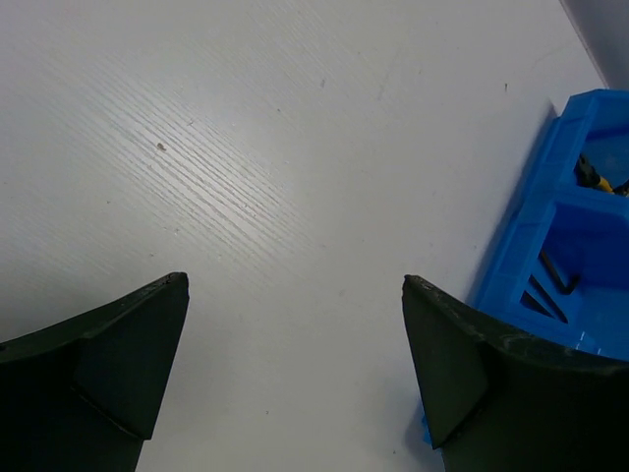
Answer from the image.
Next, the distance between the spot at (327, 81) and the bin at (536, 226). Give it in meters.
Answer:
~0.279 m
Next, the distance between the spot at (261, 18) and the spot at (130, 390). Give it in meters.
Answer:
~0.306 m
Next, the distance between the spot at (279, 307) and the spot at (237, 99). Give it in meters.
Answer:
~0.175 m
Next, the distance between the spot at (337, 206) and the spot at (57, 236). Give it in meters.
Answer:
~0.221 m
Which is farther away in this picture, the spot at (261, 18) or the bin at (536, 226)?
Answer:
The bin at (536, 226)
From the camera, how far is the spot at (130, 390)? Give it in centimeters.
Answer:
~10.3 cm
